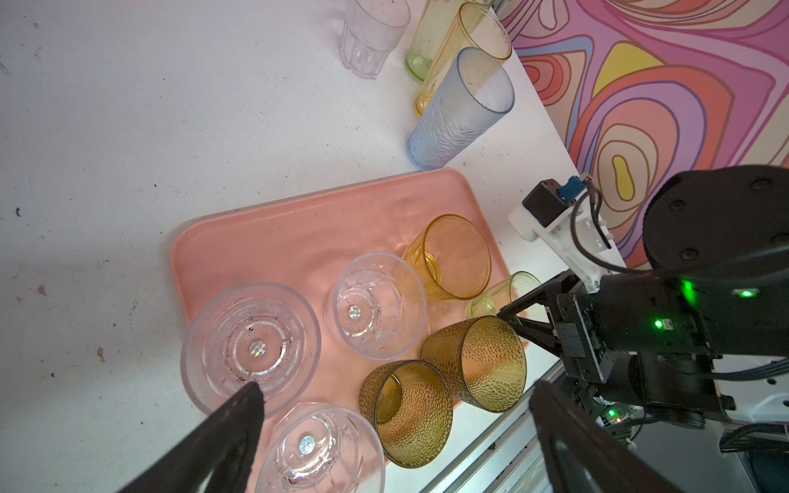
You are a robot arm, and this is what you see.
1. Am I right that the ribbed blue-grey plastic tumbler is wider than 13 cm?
no
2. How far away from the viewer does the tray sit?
29.9 cm
